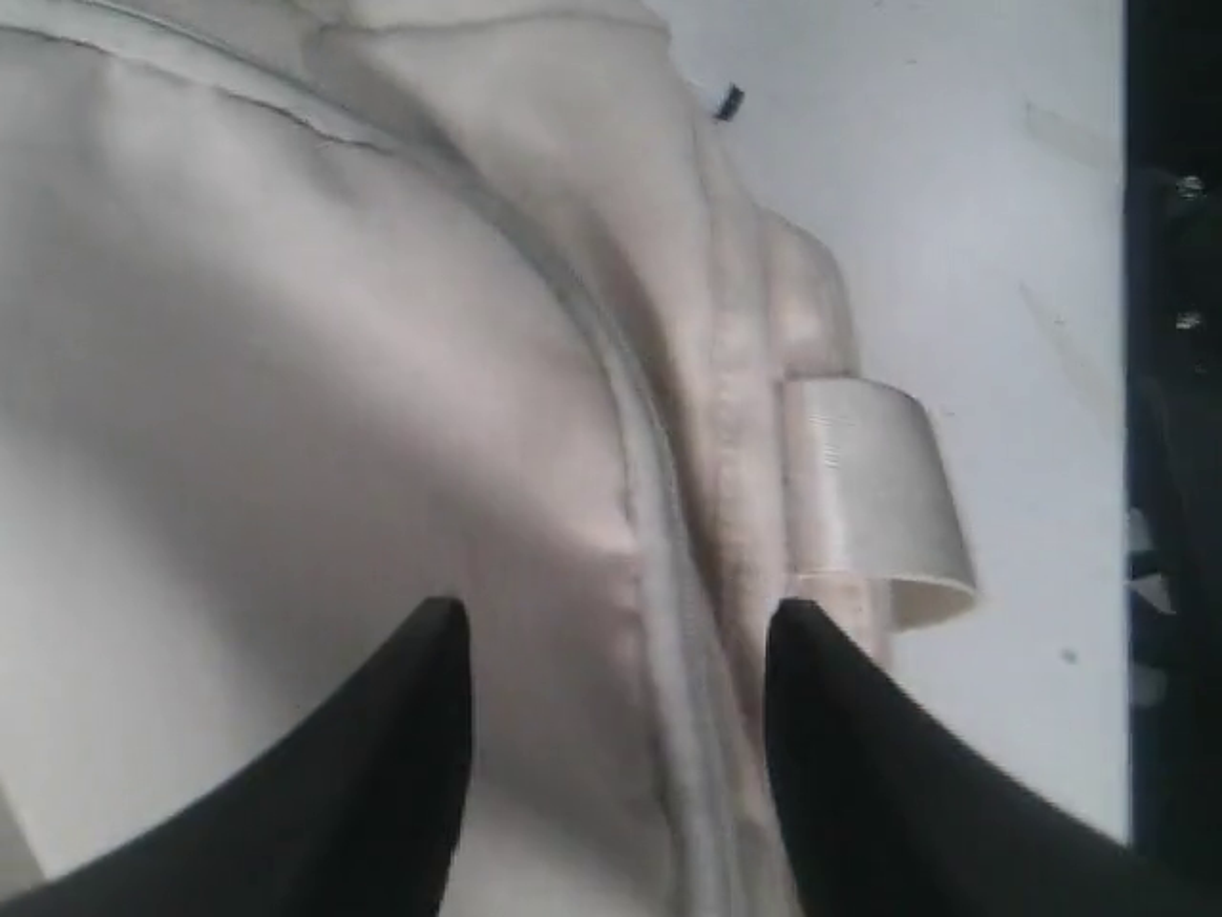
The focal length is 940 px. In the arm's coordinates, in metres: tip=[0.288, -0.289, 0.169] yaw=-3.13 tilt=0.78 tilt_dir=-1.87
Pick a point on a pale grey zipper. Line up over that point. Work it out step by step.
Pale grey zipper: at (659, 575)
Where the gripper would land: (552, 694)
Gap right in the image ≈ 0.018 m
Gap up in the image ≈ 0.020 m
Image right, in the arm's axes = (cos(yaw), sin(yaw)) = (cos(-3.13), sin(-3.13)) = (-1.000, -0.012)
Image up, in the arm's axes = (-sin(yaw), cos(yaw)) = (0.012, -1.000)
Move = gap right × image right + gap up × image up = 0.018 × (-1.000, -0.012) + 0.020 × (0.012, -1.000) = (-0.018, -0.020) m
New position = tip + move = (0.288, -0.289) + (-0.018, -0.020) = (0.270, -0.309) m
Length of the move = √((-0.018)² + (-0.020)²) = 0.027 m
Lined up before the move (within 0.02 m)? 0.027 ≥ 0.02, so no
